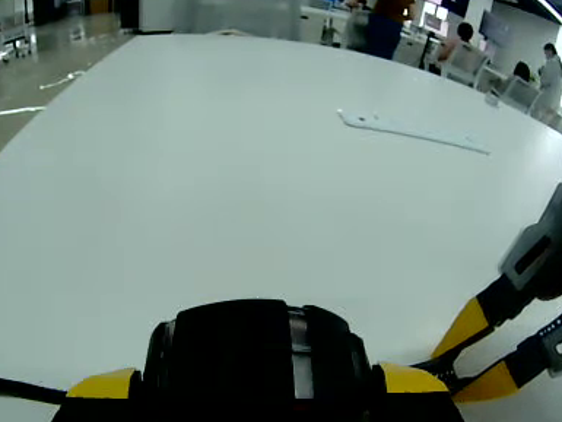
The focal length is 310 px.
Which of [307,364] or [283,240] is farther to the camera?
[283,240]

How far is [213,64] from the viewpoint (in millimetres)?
541

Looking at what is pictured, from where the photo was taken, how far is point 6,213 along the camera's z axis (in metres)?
0.19

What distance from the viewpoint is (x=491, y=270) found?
0.786ft

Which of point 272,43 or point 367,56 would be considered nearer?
point 272,43

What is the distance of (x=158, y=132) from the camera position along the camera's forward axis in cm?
32.1

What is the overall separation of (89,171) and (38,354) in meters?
0.18

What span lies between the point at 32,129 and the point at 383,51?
10.317ft

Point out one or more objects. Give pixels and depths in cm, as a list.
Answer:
- black tape measure case (253,386): 7.0 cm

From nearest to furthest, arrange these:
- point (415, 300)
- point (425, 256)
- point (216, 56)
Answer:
point (415, 300)
point (425, 256)
point (216, 56)

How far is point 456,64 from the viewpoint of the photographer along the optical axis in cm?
269.6

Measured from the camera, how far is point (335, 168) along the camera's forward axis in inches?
12.46

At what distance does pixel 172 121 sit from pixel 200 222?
17.6cm

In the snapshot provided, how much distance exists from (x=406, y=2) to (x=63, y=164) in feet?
10.55

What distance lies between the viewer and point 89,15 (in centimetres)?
438.5

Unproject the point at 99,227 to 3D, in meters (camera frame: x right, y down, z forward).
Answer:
(-0.137, 0.011, 0.207)

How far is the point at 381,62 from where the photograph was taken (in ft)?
2.85

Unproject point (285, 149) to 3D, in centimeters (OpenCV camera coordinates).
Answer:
(0.5, -6.6, 32.8)
